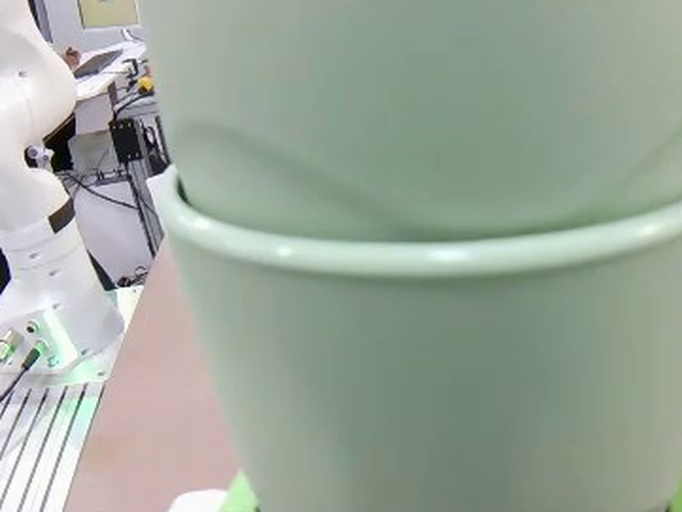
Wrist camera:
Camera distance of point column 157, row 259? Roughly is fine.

83 centimetres

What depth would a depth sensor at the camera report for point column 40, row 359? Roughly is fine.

87 centimetres

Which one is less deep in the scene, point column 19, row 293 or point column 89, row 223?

point column 19, row 293

